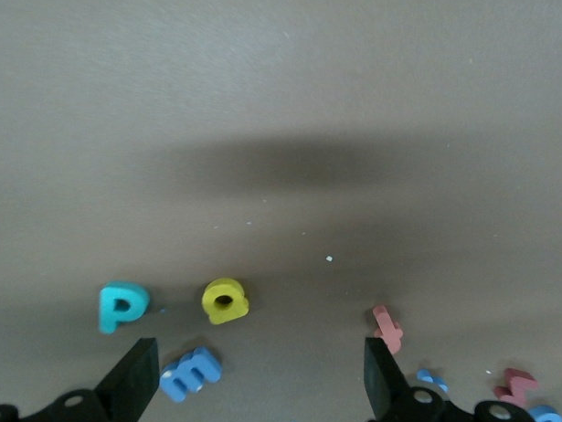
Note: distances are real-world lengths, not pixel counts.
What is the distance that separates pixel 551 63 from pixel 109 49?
0.768ft

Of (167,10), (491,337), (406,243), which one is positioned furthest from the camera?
(491,337)

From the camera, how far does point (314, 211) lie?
207 millimetres

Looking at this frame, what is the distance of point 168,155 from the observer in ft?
0.632

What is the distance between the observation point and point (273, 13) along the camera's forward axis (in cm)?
17.6

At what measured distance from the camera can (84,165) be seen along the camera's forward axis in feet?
0.627

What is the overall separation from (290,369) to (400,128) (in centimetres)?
17.0

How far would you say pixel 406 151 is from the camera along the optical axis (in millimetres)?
200

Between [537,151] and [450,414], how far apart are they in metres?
0.173

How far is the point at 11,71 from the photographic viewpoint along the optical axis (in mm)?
176

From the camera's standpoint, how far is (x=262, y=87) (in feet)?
0.609

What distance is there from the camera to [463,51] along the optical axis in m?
0.187

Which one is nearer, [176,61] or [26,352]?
[176,61]

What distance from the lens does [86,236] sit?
20.2 cm

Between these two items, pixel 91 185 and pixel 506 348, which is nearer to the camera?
pixel 91 185

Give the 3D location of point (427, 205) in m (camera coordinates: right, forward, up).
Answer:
(0.087, 0.211, 0.004)

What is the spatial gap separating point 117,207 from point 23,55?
0.282ft

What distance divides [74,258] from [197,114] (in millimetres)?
111

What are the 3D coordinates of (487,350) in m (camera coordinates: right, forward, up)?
(0.145, 0.245, -0.098)

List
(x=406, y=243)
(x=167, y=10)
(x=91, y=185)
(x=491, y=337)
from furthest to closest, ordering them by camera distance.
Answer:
1. (x=491, y=337)
2. (x=406, y=243)
3. (x=91, y=185)
4. (x=167, y=10)

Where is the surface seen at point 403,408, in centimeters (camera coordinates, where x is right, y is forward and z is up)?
(3.5, 9.9, -5.6)

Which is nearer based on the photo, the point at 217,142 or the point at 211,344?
the point at 217,142

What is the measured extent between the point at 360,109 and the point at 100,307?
7.36 inches
